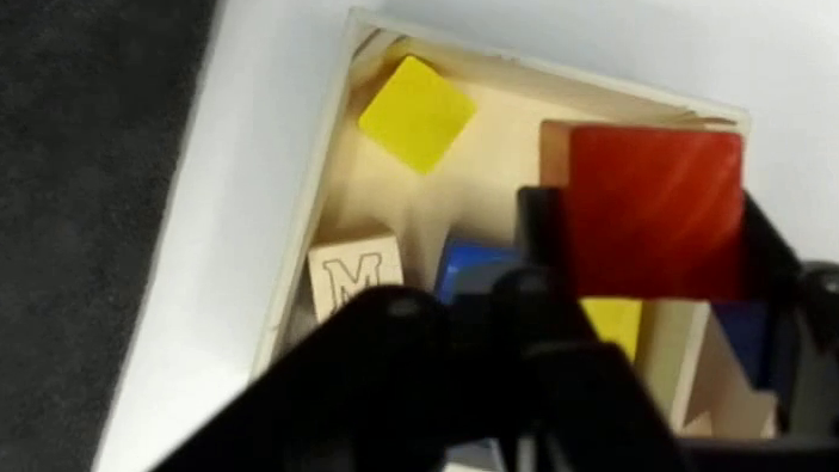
The side of the image the box at (364, 194) must move toward to reach the red block at (651, 182) is the right.
the depth move for the red block at (651, 182) to reach the box at (364, 194), relative to the camera, is farther
